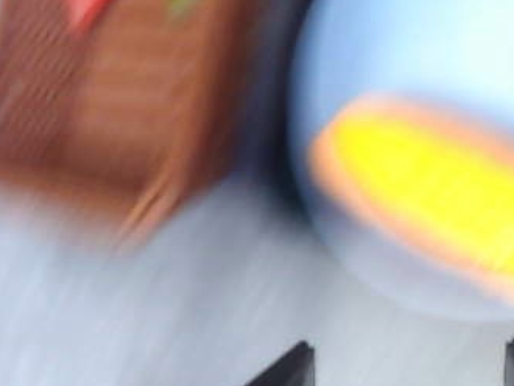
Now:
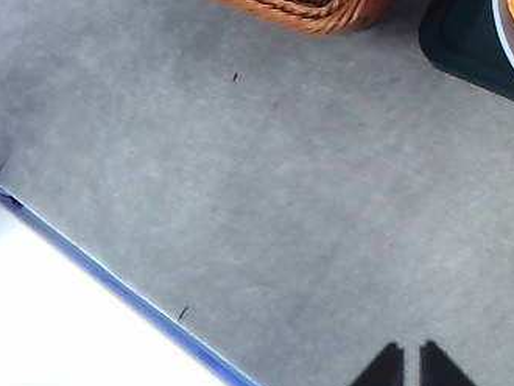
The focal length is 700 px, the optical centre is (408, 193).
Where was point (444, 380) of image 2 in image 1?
on the gripper
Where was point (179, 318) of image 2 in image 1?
out of view
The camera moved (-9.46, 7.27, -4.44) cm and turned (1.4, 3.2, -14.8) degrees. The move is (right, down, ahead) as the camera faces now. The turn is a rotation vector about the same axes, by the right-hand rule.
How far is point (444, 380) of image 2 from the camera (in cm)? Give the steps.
In image 1: it moves with the camera, so can't triangulate
Depth by eye ≈ 10.3 cm
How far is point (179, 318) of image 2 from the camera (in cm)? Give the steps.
In image 1: out of view, so can't triangulate
Depth by eye ≈ 41.9 cm
